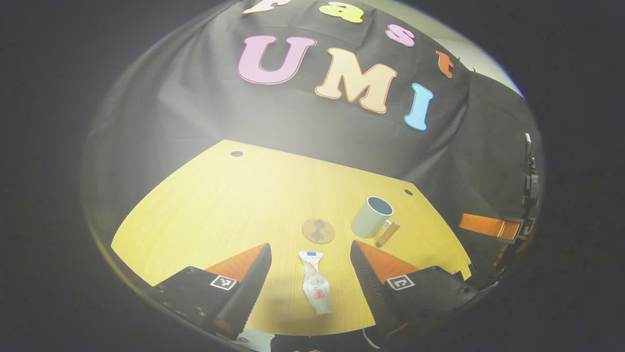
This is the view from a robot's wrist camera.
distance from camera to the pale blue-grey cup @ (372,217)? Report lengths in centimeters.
32.9 cm
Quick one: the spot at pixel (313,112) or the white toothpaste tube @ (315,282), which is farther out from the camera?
the spot at pixel (313,112)
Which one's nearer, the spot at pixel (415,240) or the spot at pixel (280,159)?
the spot at pixel (415,240)
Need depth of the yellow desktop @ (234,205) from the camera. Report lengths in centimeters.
34.8 cm
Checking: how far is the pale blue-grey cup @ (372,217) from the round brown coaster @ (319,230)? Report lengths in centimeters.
13.1 cm
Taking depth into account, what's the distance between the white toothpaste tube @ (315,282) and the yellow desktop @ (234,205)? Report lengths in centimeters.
27.0 cm
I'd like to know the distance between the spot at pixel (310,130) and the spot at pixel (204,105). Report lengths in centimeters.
53.6 cm
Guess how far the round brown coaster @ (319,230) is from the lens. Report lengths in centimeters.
35.5 cm
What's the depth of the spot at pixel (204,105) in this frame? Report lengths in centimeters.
52.0 cm
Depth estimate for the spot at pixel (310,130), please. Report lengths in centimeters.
66.4 cm
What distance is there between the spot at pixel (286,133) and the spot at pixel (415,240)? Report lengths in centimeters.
69.7 cm
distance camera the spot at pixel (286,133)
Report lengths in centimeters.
66.8 cm
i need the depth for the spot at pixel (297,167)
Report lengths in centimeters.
60.8 cm
